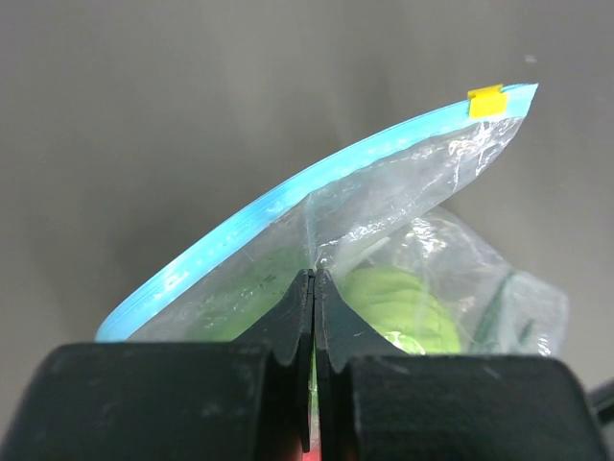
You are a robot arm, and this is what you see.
Q1. Depth of the point at (524, 21) from the viewer in m? Round it.
A1. 0.29

Q2. If I'm looking through this camera, how far away is the point at (554, 200) in m? Round it.
A2. 0.31

Q3. Depth of the point at (108, 304) from the viewer in m? Round it.
A3. 0.24

Q4. what depth is the point at (313, 26) at
Measure in m. Round it.
A4. 0.25

Q5. the depth at the point at (458, 174) in m? Round it.
A5. 0.18

